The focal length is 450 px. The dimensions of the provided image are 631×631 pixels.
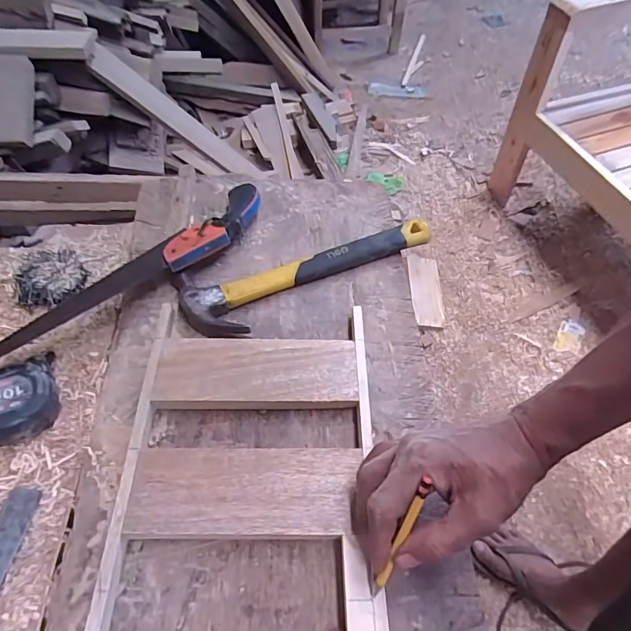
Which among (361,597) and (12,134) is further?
(12,134)

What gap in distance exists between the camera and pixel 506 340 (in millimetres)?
1417

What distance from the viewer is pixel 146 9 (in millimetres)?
1158

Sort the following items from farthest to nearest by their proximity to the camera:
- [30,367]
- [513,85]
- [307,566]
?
[513,85] > [30,367] > [307,566]

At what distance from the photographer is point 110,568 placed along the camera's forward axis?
1.180ft

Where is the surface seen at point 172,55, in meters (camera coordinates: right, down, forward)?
(-0.397, -0.723, 1.252)

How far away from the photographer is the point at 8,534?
0.396m

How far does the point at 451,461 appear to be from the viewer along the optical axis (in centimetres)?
32.4

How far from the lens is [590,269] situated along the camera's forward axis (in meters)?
1.571

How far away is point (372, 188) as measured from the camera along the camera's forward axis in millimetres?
687

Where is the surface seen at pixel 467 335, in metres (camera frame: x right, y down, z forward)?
(0.479, 0.063, 1.415)

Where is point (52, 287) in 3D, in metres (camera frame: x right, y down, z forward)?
(-0.316, -0.033, 0.539)

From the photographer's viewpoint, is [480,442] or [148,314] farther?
[148,314]

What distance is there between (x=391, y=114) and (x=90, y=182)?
1.713 metres

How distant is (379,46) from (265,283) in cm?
238.0

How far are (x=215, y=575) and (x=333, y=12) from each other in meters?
2.602

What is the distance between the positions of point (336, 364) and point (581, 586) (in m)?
0.822

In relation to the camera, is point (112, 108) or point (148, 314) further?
point (112, 108)

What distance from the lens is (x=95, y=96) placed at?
1.074 m

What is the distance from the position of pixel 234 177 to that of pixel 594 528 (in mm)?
1161

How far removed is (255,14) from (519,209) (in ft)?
3.879

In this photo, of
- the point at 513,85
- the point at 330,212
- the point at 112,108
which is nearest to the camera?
the point at 330,212

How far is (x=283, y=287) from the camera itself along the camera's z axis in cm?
54.5
